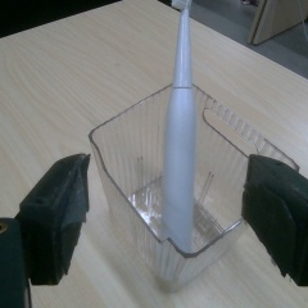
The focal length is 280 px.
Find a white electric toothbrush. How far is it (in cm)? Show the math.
Pixel: (179, 167)
Edge pixels: (166, 125), (196, 126)
Apparent size = √((196 − 166)² + (126 − 125)²) = 30 px
Physical size ≈ 2.2 cm
Distance = focal length × physical size / apparent size = 280 × 2.2 / 30 = 20.5 cm
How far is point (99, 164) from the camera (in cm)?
20.2
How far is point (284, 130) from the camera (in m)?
0.35
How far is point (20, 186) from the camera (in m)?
0.29
